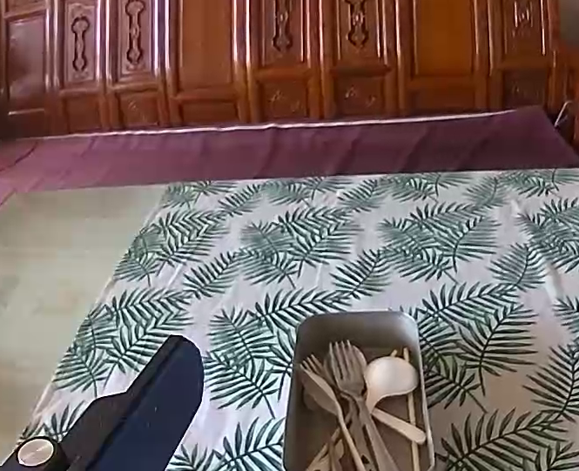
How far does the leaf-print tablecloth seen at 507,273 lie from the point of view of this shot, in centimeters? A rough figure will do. 65 cm
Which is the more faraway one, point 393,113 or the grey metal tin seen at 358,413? point 393,113
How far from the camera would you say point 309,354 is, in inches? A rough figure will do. 21 in
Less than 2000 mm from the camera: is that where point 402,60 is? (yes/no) yes
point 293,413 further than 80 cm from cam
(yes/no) no
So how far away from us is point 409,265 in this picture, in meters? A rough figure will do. 0.70 m
